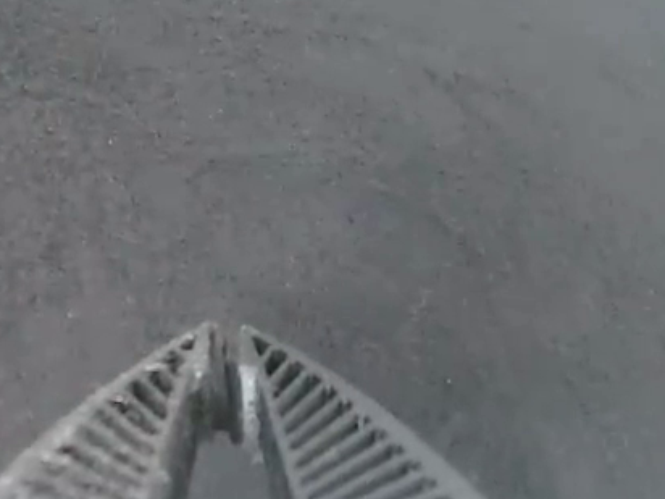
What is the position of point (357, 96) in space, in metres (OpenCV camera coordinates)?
(0.007, -0.042, 0.202)

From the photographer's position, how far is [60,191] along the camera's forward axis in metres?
0.170

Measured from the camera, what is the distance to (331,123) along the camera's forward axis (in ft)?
0.646

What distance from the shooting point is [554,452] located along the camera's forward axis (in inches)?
7.10

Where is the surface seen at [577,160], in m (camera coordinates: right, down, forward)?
(0.069, -0.025, 0.214)

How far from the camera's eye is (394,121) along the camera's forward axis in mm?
202

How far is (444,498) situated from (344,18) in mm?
154

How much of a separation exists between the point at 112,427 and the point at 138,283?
0.236 ft

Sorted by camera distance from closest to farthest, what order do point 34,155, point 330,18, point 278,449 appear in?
point 278,449 → point 34,155 → point 330,18

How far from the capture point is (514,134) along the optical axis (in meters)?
0.211

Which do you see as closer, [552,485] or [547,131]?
[552,485]

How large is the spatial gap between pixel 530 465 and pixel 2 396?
120 mm

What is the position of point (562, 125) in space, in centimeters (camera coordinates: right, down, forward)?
(6.6, -3.6, 21.7)

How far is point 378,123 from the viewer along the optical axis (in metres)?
0.201

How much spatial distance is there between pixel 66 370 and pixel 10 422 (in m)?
0.015

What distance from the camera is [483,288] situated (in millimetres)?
191

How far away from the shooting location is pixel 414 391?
176mm

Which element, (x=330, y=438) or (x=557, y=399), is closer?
(x=330, y=438)

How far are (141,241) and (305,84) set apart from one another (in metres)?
0.064

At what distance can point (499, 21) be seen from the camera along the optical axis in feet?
0.738

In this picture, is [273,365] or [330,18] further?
[330,18]

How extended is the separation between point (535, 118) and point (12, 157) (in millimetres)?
143

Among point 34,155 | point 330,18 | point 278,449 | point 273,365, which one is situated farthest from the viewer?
point 330,18
